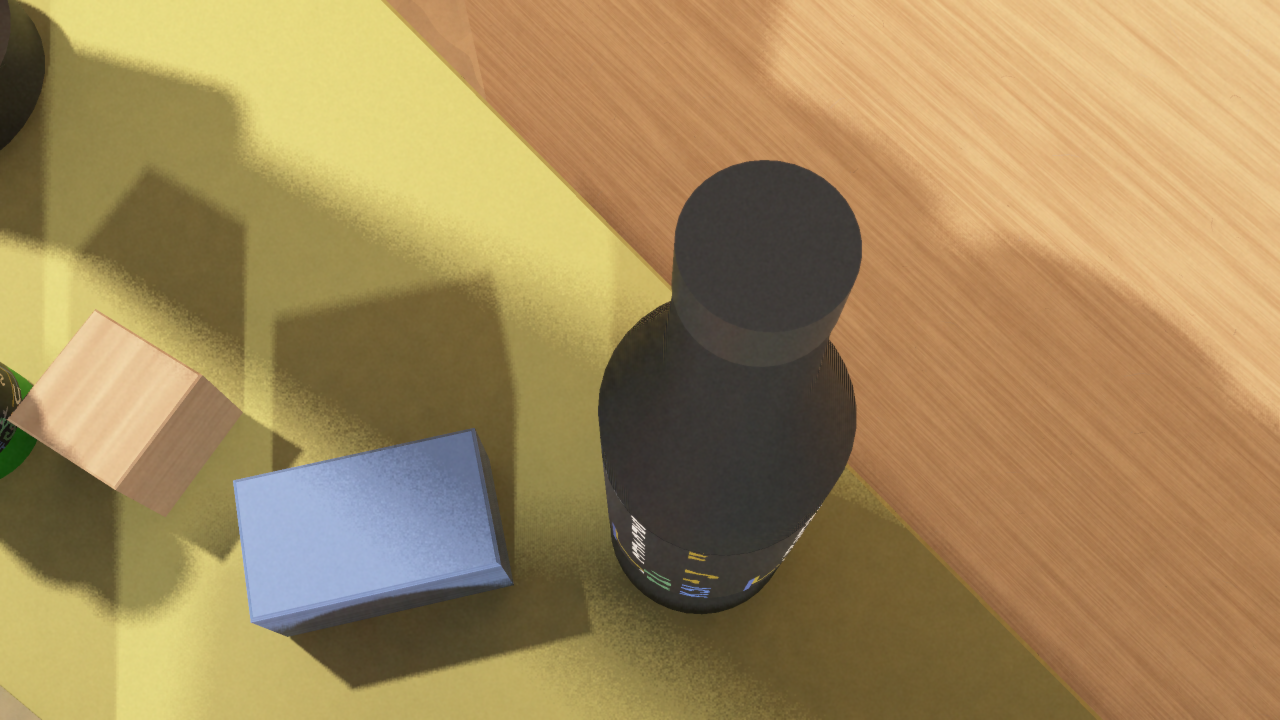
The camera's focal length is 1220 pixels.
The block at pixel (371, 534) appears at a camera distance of 37 centimetres.
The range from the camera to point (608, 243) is 45 centimetres.
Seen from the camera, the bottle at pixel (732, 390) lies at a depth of 22 centimetres.
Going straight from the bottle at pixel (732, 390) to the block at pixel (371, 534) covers 18 centimetres.
